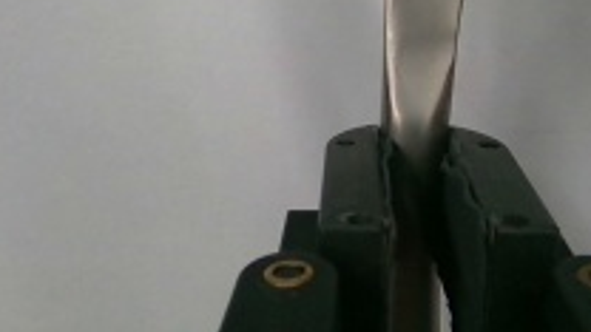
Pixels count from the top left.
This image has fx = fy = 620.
- the spot at (382,151) vs the spot at (504,26) closest: The spot at (382,151).
- range to the spot at (32,177): 6.0 inches.
- camera depth of the spot at (191,248): 5.7 inches.
- the spot at (46,205) depth estimate: 6.0 inches.
